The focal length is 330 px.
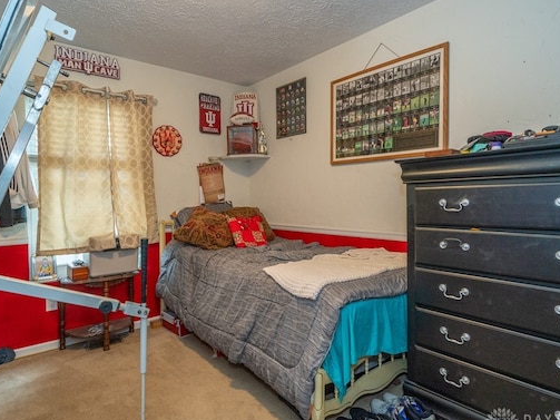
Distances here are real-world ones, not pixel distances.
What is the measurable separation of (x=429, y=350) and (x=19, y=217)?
2.82m

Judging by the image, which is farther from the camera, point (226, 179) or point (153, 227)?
point (226, 179)

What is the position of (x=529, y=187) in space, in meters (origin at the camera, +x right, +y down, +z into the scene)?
(1.04, -0.10, 1.49)

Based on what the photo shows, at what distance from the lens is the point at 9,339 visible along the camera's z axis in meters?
2.38

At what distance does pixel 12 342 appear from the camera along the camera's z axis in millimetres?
2400

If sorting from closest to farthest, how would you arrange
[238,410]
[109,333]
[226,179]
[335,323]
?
[335,323] → [238,410] → [109,333] → [226,179]

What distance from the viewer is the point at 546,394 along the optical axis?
1.47 meters

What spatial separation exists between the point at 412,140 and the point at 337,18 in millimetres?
1026

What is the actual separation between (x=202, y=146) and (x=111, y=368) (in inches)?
85.5

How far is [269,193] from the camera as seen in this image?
3.63 meters

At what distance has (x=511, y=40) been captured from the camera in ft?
6.60

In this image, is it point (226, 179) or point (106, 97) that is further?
point (226, 179)

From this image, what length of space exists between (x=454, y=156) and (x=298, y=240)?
1.79 metres

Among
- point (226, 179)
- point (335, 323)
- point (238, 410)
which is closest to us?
point (335, 323)

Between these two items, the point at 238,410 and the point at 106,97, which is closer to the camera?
the point at 238,410

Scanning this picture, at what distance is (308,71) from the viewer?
3120mm

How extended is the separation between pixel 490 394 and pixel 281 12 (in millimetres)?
2475

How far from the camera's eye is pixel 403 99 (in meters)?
2.46

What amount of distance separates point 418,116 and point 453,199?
0.92 m

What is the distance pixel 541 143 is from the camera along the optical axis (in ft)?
4.72

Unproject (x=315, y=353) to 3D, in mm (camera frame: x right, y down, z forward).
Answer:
(157, 653, 1564)

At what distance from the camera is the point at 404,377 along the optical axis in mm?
2247

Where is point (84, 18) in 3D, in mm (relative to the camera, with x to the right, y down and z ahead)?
(-1383, -1351, 2212)
